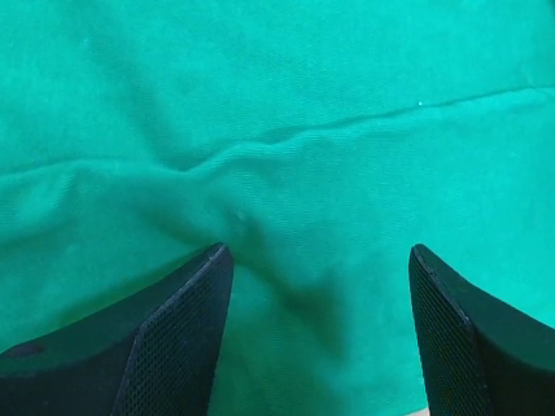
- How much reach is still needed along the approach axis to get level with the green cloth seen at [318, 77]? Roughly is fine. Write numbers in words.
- Fifty-four millimetres.
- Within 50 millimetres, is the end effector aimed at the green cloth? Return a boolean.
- True
